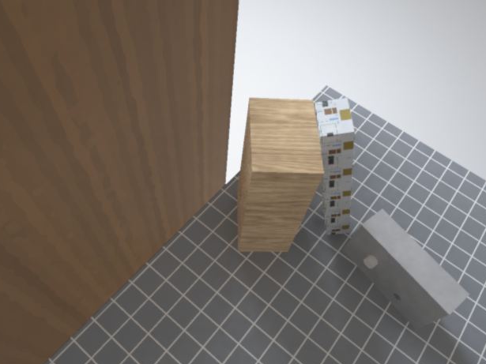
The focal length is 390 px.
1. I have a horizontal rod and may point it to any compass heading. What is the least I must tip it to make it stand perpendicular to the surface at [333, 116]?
roughly 74 degrees
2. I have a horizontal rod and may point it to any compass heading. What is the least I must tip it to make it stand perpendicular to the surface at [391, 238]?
roughly 90 degrees
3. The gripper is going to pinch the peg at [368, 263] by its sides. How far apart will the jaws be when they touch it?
roughly 15 millimetres
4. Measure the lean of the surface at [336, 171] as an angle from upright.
roughly 0 degrees
